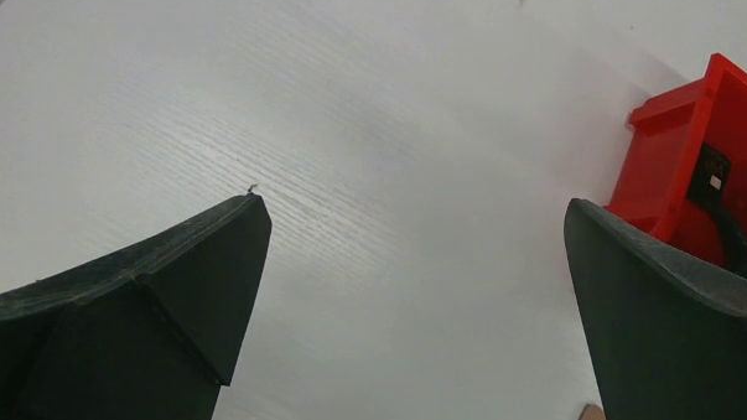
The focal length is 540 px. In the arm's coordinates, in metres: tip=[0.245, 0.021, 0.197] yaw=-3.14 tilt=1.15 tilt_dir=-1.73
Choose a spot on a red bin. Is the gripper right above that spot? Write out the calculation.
Red bin: pixel (735, 115)
Going straight down, the gripper lands at: (320, 242)
Gap right in the picture ≈ 0.296 m
Gap up in the picture ≈ 0.100 m
Picture right, in the arm's axes = (cos(yaw), sin(yaw)) = (cos(-3.14), sin(-3.14)) = (-1.000, -0.002)
Picture up, in the arm's axes = (-sin(yaw), cos(yaw)) = (0.002, -1.000)
Move = gap right × picture right + gap up × picture up = 0.296 × (-1.000, -0.002) + 0.100 × (0.002, -1.000) = (-0.296, -0.101) m
Goal = tip + move = (0.245, 0.021) + (-0.296, -0.101) = (-0.051, -0.080) m
Distance to move = √((-0.296)² + (-0.101)²) = 0.313 m
Lined up (within 0.02 m)? 0.313 ≥ 0.02, so no
